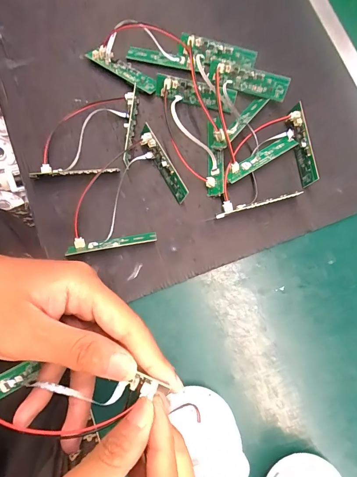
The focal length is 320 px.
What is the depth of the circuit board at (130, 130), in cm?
30.5
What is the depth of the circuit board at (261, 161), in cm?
30.6
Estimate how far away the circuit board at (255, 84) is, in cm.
31.3
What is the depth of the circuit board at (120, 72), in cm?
32.1
